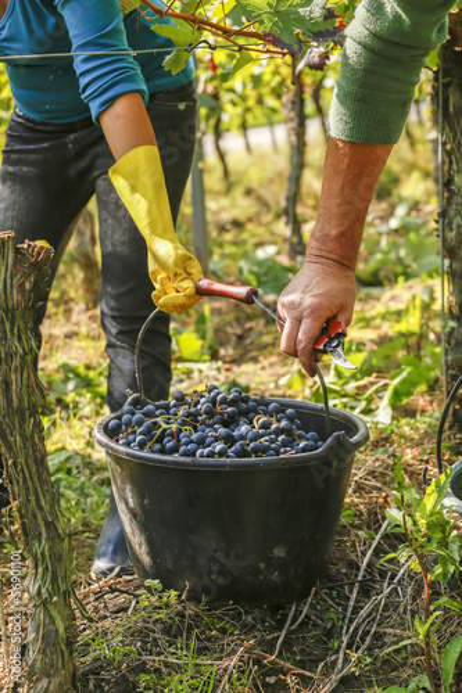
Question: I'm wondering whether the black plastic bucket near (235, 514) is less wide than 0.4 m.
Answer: yes

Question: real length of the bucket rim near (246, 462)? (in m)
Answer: 0.35 m

